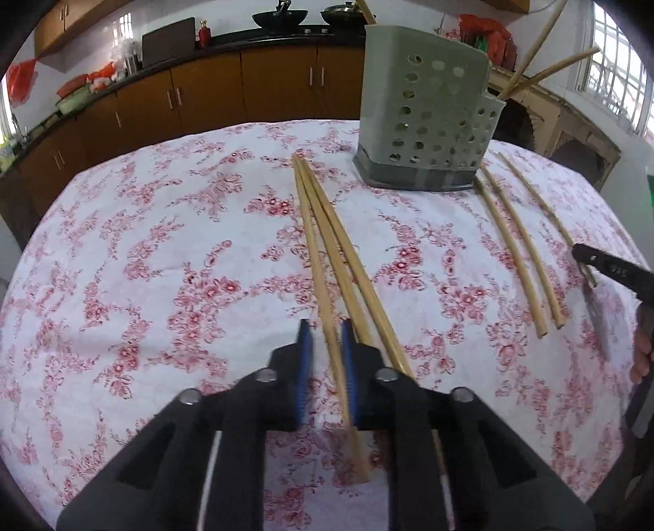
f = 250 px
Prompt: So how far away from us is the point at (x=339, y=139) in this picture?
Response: Approx. 27.6 cm.

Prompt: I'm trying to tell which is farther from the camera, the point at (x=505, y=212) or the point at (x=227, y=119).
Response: The point at (x=227, y=119).

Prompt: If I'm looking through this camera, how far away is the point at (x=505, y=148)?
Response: Approx. 34.4 cm.

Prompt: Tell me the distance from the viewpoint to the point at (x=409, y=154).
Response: Approx. 18.9 cm.

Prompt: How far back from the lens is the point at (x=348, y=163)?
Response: Approx. 23.9 cm.

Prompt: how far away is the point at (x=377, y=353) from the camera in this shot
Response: Approx. 9.5 cm.

